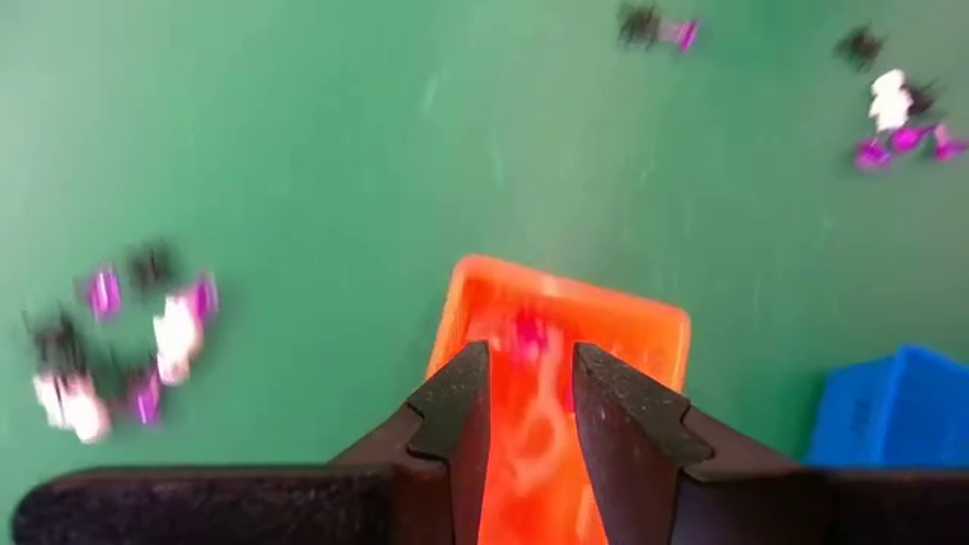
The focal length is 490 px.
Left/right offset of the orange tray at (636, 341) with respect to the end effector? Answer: right 6.7 centimetres
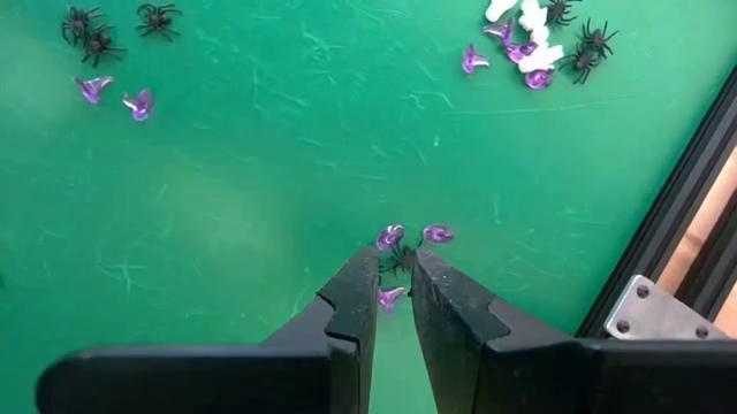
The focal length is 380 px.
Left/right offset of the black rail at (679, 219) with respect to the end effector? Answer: right 23.8 centimetres
